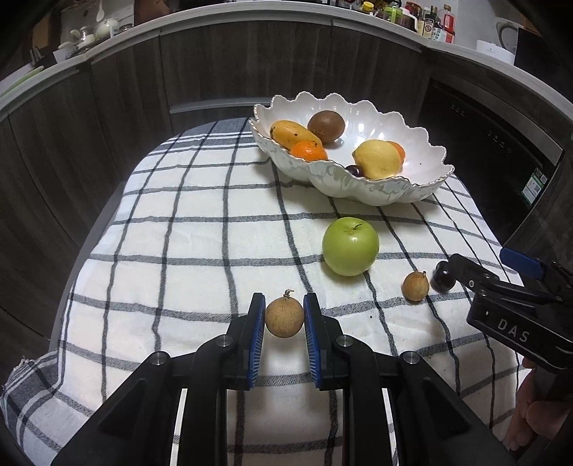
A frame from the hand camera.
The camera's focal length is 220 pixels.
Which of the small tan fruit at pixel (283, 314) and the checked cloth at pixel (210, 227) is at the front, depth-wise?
small tan fruit
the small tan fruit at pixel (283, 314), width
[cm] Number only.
2.1
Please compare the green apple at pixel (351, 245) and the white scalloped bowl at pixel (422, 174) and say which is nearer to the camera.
green apple
